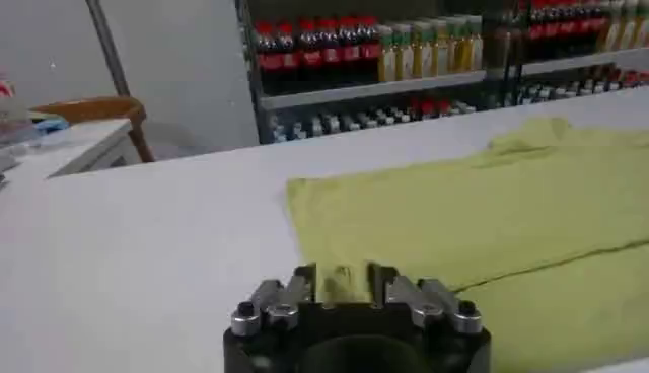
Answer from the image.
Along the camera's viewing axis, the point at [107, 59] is 153.2 cm out.
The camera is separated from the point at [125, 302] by 25.1 cm.
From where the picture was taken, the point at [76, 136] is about 72.4 cm away.
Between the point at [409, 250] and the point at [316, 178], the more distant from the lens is the point at [316, 178].
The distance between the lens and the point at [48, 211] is 40.3 cm.
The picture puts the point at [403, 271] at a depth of 25.3 cm.
